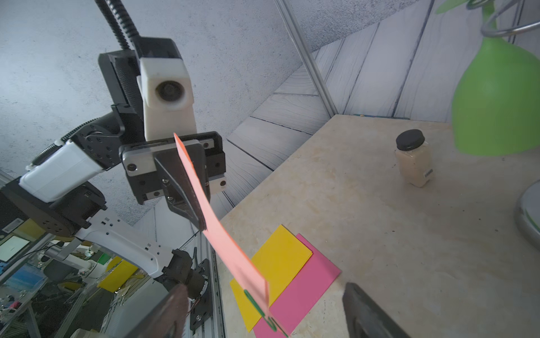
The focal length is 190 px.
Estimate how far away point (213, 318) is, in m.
0.468
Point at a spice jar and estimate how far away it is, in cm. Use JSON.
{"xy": [413, 153], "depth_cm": 34.5}
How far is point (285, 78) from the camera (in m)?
0.724
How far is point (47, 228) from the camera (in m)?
0.358
